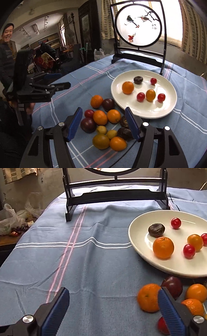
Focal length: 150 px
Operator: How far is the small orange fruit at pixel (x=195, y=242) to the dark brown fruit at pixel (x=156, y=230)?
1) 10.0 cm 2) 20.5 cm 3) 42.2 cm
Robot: 1
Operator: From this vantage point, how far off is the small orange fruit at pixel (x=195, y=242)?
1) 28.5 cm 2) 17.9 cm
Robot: 1
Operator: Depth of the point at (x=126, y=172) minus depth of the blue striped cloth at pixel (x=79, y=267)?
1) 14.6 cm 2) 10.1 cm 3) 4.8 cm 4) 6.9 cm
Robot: 1
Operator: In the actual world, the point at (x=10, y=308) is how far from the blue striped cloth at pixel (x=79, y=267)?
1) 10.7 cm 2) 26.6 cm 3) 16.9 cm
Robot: 3
